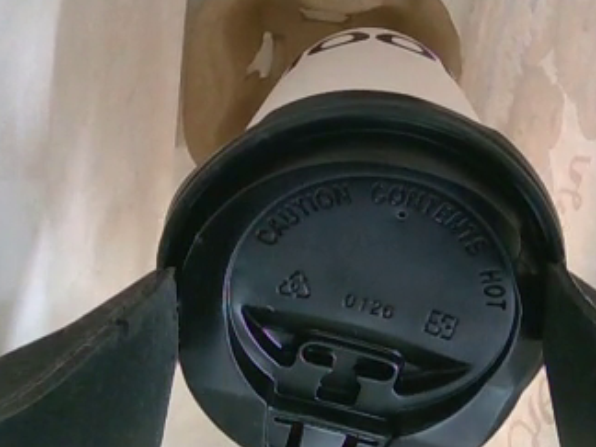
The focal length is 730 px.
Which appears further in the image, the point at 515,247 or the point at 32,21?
the point at 32,21

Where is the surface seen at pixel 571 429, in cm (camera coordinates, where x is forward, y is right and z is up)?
(12.2, 4.7, -3.5)

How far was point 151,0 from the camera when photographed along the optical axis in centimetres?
22.2

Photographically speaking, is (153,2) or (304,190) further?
(153,2)

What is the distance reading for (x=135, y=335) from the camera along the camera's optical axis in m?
0.118

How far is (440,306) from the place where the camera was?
0.443ft

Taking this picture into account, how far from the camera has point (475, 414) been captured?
0.463ft

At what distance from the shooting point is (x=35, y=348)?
0.341 ft

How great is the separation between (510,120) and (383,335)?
0.110 meters

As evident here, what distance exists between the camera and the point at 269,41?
263mm

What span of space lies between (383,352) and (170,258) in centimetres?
4.5

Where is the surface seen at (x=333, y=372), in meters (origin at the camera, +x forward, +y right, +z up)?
(0.142, 0.007, -0.029)

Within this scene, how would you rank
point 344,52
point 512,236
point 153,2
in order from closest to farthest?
point 512,236, point 344,52, point 153,2

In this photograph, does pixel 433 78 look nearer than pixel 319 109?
No

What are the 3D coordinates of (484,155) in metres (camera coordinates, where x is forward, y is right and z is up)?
(0.129, 0.034, 0.012)

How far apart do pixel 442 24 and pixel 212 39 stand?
83mm

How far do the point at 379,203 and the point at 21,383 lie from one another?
0.066 meters

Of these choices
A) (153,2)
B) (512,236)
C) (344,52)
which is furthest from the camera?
(153,2)

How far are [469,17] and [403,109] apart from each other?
5.52 inches

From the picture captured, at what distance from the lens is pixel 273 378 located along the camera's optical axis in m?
0.145

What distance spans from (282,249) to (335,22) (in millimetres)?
144

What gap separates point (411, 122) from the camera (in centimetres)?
13.0

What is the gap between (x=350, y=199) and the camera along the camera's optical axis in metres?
0.131
